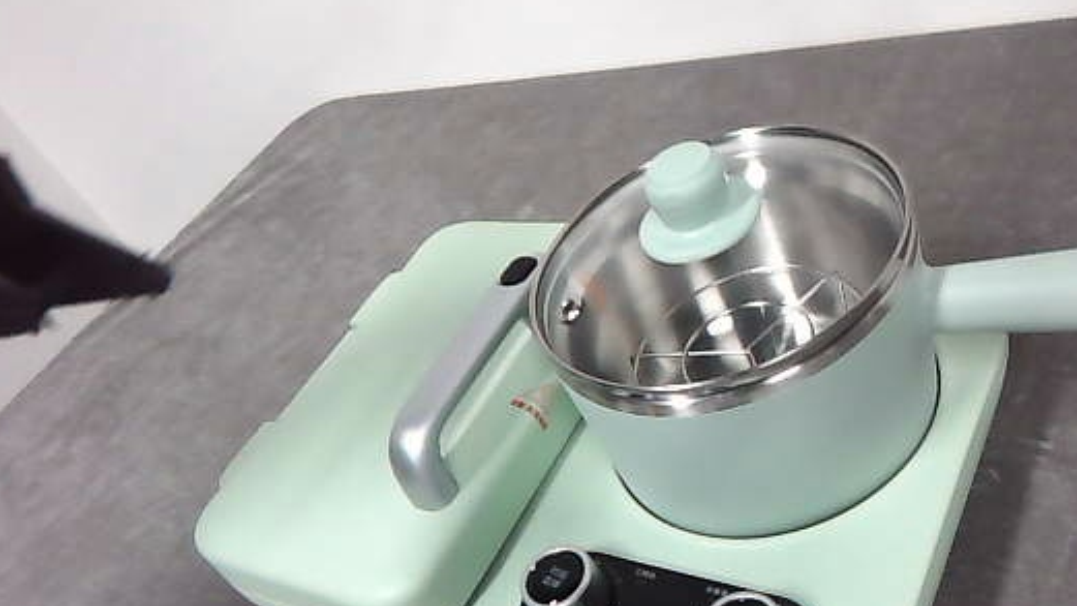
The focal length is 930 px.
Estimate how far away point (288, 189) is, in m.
0.930
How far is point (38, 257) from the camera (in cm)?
29.6
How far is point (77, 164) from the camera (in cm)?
137.7
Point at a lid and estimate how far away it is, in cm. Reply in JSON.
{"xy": [732, 265], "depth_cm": 36.3}
